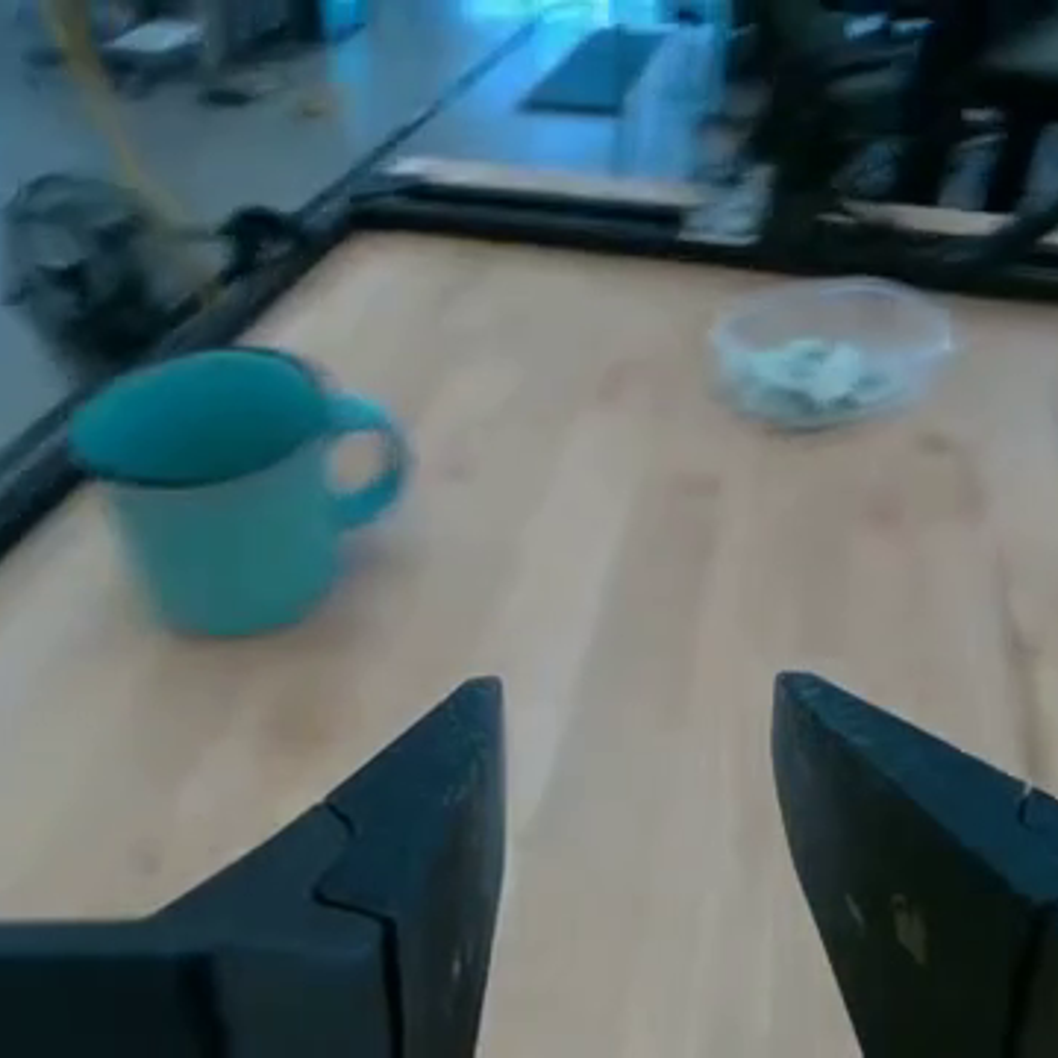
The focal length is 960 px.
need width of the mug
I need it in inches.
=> 5.1 in, roughly.
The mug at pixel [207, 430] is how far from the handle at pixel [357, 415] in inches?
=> Approximately 3.0 in.
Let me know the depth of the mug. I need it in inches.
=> Roughly 18.1 in.
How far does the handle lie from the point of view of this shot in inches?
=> Close to 17.5 in.
